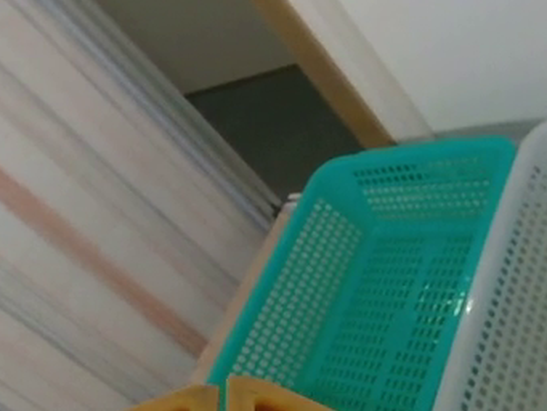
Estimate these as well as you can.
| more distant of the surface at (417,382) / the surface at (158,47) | The surface at (158,47) |
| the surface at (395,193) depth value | 30.8 in |
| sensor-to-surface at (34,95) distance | 31.6 in |
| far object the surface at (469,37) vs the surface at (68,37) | The surface at (68,37) |
